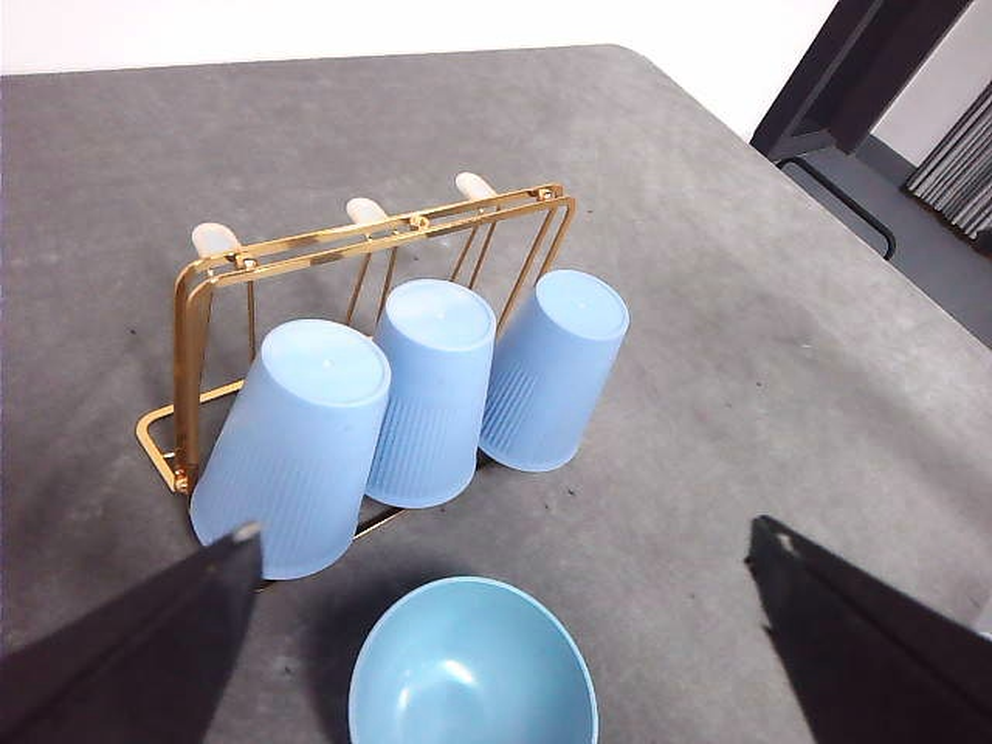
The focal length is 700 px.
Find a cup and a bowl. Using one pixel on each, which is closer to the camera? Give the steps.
Cup: pixel (287, 468), depth ≈ 30.7 cm
Bowl: pixel (467, 662), depth ≈ 38.1 cm
Depths: 30.7 < 38.1
Answer: cup
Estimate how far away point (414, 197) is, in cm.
65.5
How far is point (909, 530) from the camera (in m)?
0.59
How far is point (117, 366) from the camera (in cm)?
44.2
